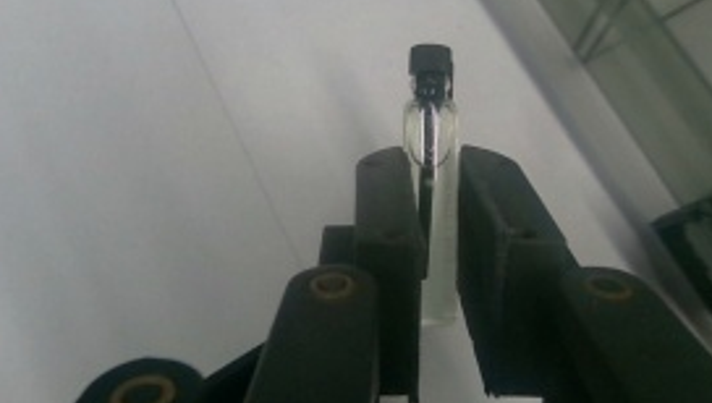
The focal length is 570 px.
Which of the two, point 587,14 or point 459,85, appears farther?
point 459,85

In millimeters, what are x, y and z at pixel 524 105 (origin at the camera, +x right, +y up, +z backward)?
(45, 25, -148)

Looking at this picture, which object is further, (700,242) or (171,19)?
(171,19)

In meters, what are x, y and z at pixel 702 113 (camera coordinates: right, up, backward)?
(0.066, 0.017, -0.105)

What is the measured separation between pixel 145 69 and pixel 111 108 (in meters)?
0.015

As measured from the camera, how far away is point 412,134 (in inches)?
3.83

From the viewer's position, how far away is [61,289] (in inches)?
6.09

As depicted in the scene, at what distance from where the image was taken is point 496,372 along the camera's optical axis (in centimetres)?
7.8

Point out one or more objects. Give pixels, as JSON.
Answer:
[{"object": "small clear glass vial", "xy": [430, 121]}]

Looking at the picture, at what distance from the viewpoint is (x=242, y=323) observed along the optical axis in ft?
0.484

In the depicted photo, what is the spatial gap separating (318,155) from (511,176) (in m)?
0.073

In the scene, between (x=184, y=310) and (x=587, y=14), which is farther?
(x=184, y=310)

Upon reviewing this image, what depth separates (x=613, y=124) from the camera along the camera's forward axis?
0.475ft

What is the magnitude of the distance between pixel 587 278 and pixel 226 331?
0.101 metres

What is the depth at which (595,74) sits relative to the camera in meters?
0.142

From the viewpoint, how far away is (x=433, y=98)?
97 mm

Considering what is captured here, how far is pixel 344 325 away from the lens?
0.210 feet

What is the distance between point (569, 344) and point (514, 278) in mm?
11
